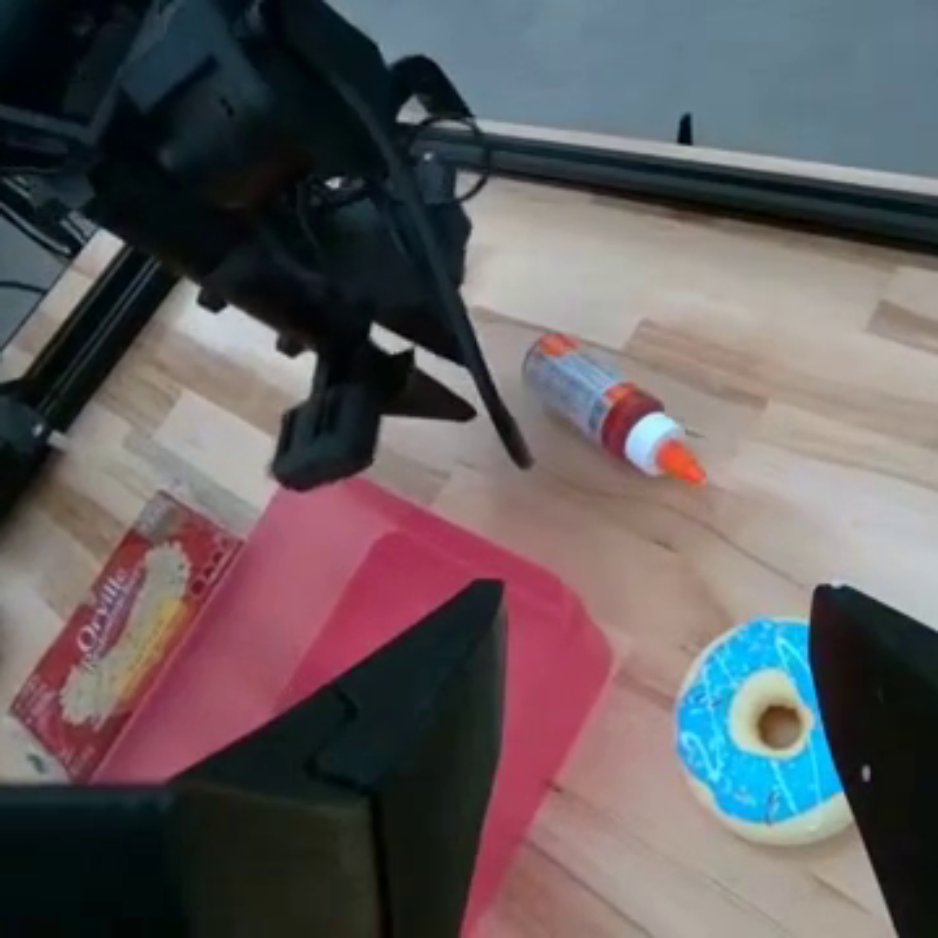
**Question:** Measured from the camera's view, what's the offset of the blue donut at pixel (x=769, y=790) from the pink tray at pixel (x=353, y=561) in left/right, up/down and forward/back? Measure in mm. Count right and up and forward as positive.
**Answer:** (+194, -66, -164)

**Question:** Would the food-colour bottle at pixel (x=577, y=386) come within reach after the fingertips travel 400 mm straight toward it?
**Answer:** yes

